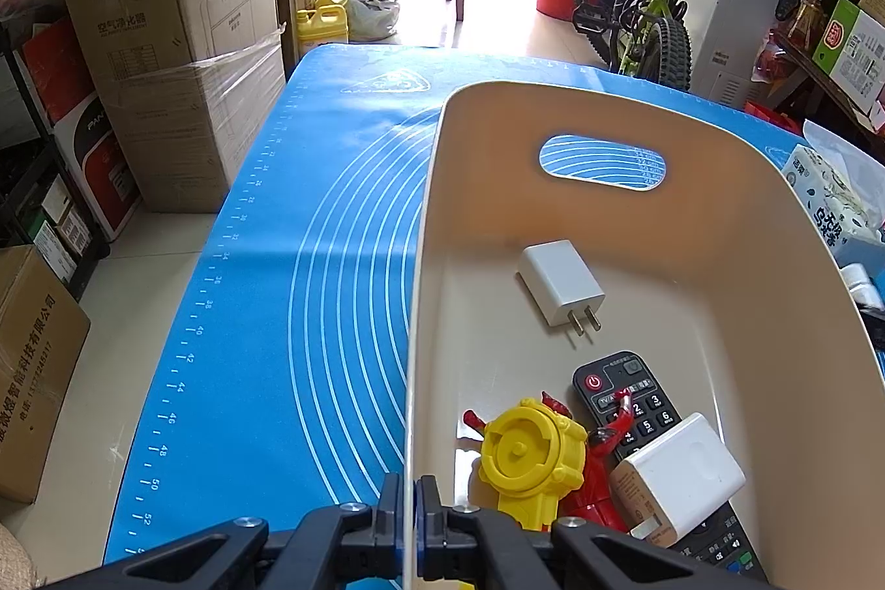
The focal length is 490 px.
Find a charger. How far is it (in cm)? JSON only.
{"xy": [561, 292], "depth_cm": 26.8}
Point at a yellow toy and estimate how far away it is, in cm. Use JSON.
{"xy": [532, 458], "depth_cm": 19.6}
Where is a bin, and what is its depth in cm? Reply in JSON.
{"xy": [790, 347], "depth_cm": 20.4}
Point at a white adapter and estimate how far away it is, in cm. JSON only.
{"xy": [679, 484], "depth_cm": 18.4}
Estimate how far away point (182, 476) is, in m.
0.23
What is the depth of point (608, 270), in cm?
30.3
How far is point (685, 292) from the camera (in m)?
0.30
